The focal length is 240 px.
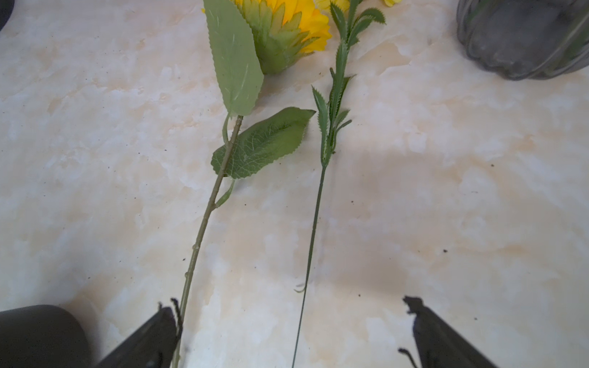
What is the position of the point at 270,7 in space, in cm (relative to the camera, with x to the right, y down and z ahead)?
(-1.7, -11.7, 17.3)

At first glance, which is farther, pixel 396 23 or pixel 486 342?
pixel 396 23

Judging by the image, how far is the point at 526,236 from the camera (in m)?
0.16

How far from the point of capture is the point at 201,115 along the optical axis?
0.23 m

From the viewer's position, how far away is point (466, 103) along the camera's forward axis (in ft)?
0.63

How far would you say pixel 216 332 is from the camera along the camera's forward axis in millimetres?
176

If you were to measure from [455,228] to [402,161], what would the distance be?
0.06m

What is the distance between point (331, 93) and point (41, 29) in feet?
1.23

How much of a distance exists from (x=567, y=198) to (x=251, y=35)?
0.783 feet

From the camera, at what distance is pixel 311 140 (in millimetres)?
204

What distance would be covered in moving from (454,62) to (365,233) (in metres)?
0.15

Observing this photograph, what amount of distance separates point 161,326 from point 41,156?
27.4cm

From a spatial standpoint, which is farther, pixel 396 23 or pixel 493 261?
pixel 396 23

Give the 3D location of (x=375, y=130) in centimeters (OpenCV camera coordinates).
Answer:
(6.6, -4.0, 19.8)

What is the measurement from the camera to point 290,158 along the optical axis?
203 mm

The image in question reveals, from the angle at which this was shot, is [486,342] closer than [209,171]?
Yes

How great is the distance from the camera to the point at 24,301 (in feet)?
0.68

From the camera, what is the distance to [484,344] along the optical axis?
150 mm

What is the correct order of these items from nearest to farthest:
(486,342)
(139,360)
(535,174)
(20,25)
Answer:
(139,360)
(486,342)
(535,174)
(20,25)

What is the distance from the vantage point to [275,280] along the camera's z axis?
0.18 meters

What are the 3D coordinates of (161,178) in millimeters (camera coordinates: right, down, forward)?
(-119, -5, 217)

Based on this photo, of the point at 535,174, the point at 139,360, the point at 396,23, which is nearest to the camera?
the point at 139,360

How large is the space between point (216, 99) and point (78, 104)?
0.516ft
